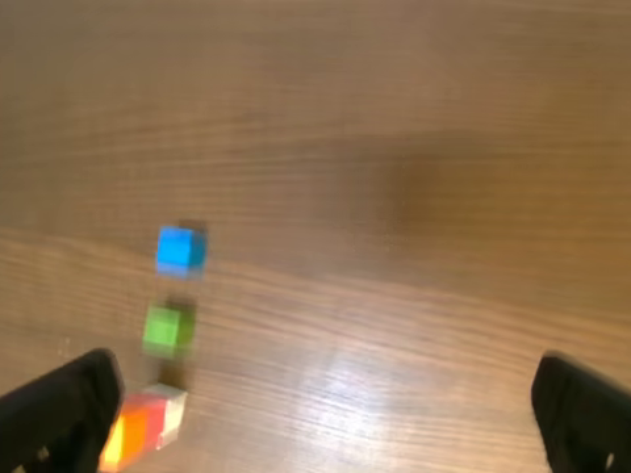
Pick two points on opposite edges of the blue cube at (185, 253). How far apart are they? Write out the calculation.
Real span ≈ 3.5 cm
Edges: (158, 249), (204, 256)
Span in pixels = √((204 - 158)² + (256 - 249)²) = 47 px
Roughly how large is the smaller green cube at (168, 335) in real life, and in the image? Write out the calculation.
Real span ≈ 4.1 cm
Edges: (167, 358), (170, 308)
Span in pixels = √((170 - 167)² + (358 - 308)²) = 50 px
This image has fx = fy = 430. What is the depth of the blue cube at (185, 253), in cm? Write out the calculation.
Distance = focal length × real span / span in pixels = 430 × 3.5 / 47 = 32.0 cm
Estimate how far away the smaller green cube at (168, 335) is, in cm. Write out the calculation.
Distance = focal length × real span / span in pixels = 430 × 4.1 / 50 = 35.3 cm
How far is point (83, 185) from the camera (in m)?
0.388
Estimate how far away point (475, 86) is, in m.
0.338
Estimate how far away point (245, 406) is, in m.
0.324
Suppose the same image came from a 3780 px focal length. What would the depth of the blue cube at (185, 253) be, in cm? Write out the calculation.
Distance = focal length × real span / span in pixels = 3780 × 3.5 / 47 = 281.5 cm
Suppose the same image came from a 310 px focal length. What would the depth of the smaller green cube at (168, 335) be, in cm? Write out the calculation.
Distance = focal length × real span / span in pixels = 310 × 4.1 / 50 = 25.4 cm
